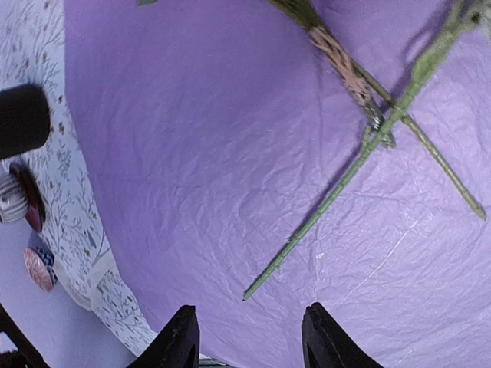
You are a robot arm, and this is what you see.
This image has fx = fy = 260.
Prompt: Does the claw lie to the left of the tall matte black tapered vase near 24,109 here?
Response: No

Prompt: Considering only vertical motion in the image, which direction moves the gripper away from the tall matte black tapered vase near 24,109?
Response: down

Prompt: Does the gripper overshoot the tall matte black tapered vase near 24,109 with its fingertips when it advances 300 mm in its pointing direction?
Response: Yes

